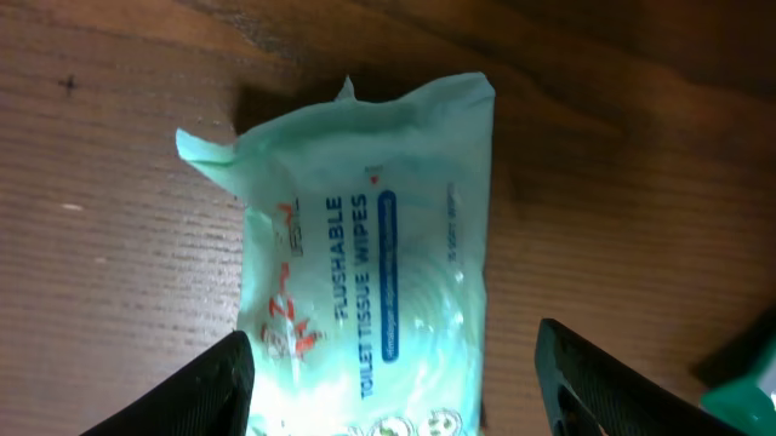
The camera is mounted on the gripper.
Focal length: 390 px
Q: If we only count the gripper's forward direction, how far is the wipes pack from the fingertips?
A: 2 cm
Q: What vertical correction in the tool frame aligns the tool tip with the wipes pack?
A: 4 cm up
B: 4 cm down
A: A: 4 cm up
